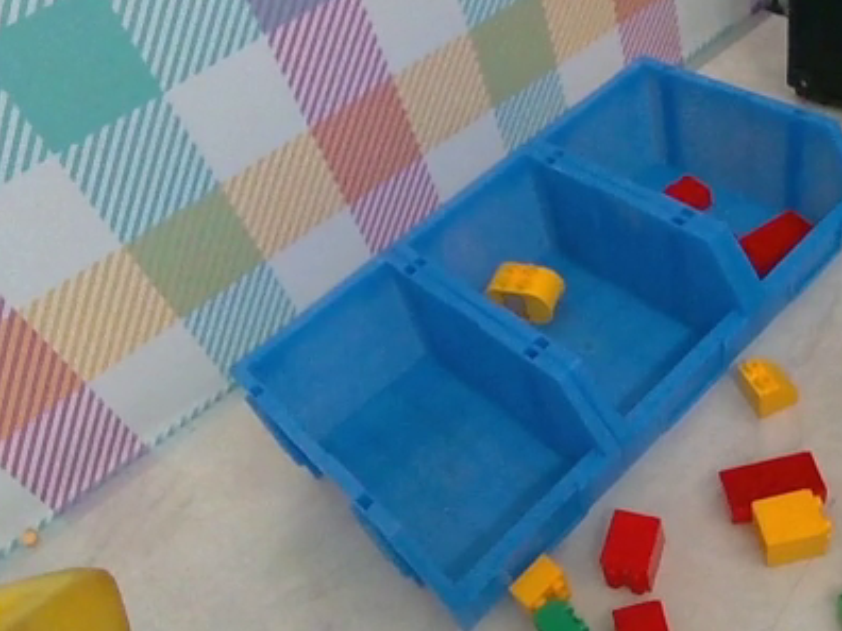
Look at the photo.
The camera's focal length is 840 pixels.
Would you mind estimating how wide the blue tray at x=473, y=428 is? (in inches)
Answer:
9.9 in
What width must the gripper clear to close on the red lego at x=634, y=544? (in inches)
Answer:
1.4 in
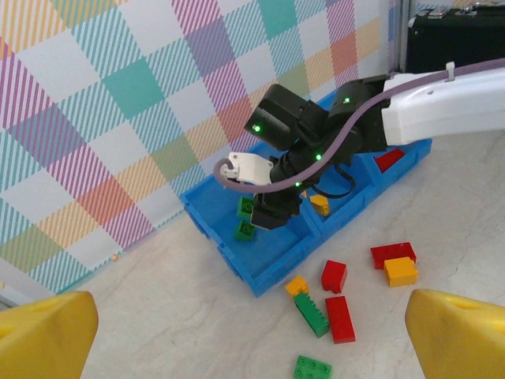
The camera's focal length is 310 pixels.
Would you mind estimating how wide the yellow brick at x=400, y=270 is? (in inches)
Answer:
1.8 in
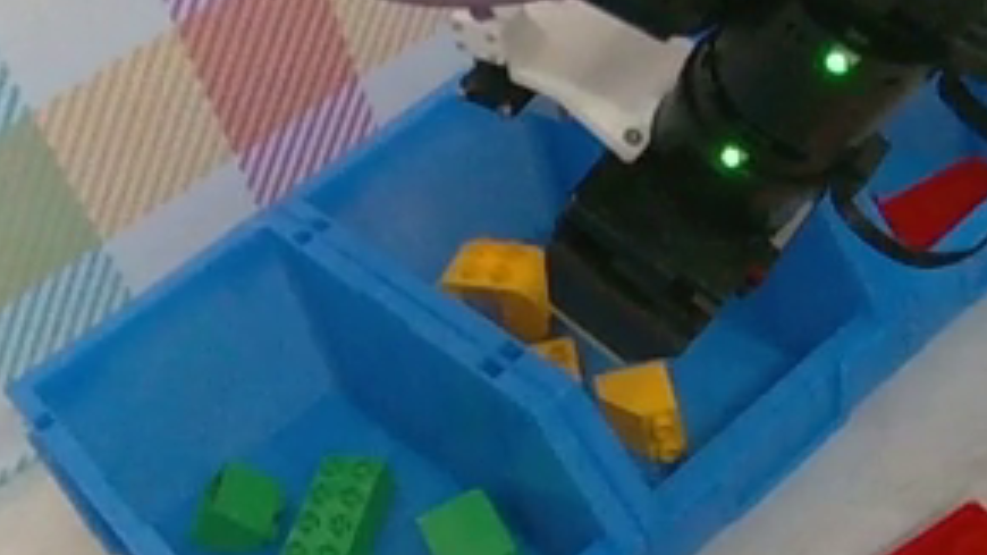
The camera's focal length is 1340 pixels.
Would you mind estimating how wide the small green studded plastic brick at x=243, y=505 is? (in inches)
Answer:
1.5 in
